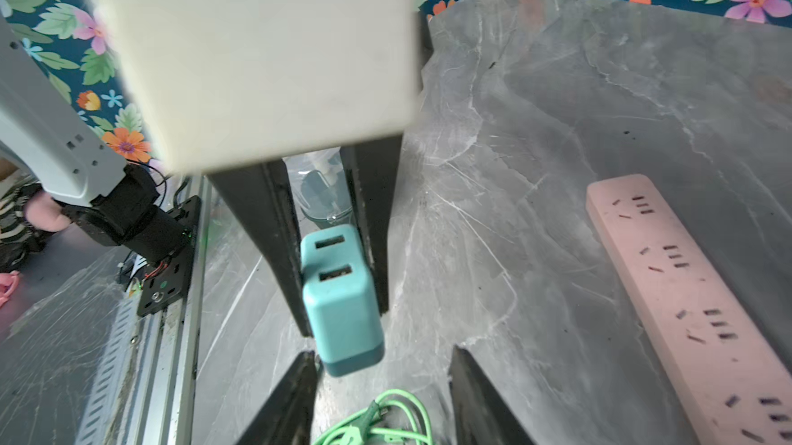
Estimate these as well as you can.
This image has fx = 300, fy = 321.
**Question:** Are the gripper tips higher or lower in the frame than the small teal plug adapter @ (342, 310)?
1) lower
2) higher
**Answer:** 1

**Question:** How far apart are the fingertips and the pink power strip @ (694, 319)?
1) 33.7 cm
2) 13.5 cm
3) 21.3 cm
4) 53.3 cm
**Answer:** 3

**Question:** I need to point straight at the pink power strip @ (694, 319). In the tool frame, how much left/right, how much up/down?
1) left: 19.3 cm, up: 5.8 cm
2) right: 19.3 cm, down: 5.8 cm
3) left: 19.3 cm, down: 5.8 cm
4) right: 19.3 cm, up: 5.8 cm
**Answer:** 2

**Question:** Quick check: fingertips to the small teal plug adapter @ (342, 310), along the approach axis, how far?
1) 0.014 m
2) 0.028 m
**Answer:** 1

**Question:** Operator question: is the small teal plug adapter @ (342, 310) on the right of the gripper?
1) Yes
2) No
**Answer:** 2

